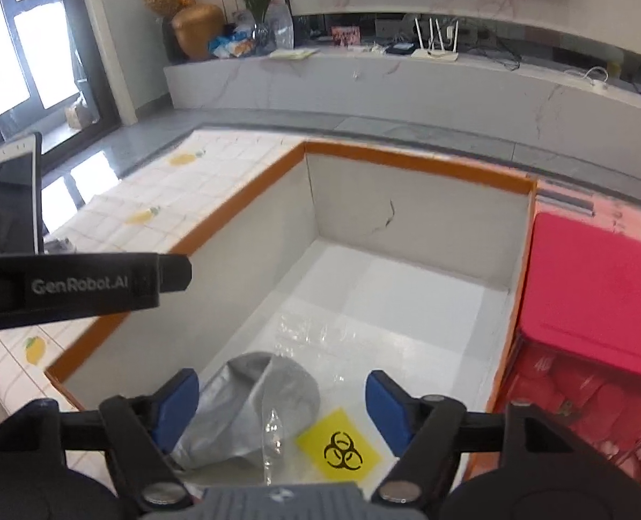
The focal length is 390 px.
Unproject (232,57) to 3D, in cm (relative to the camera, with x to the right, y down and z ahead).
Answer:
(-44.9, -110.4, 194.1)

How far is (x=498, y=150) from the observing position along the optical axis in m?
1.44

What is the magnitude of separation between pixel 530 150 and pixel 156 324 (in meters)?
1.61

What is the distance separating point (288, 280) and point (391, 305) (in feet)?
0.33

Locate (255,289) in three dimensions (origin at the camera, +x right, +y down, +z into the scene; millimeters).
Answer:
(-57, 26, 347)

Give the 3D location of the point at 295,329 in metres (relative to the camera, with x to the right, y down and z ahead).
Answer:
(-0.020, 0.058, 0.336)

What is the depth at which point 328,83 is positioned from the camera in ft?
5.76

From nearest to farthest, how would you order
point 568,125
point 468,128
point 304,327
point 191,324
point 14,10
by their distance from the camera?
point 191,324, point 304,327, point 568,125, point 468,128, point 14,10

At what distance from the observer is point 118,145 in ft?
6.64

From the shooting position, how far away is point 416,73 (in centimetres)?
152.0

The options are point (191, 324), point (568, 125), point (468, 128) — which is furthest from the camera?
point (468, 128)

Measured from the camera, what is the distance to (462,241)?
1.111 feet

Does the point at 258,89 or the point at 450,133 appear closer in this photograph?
the point at 450,133

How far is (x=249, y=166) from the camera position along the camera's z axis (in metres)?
0.58

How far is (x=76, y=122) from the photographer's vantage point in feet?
7.30

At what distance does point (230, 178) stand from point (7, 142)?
31.6 centimetres

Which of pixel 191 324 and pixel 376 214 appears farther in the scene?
pixel 376 214

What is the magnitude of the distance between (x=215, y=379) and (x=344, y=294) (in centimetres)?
14.1

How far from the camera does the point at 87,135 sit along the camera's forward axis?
85.60 inches

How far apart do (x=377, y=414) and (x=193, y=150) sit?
0.65 metres

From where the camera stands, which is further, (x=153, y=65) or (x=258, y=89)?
(x=153, y=65)

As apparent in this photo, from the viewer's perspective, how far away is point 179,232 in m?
0.47

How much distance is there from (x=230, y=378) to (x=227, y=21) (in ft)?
7.63
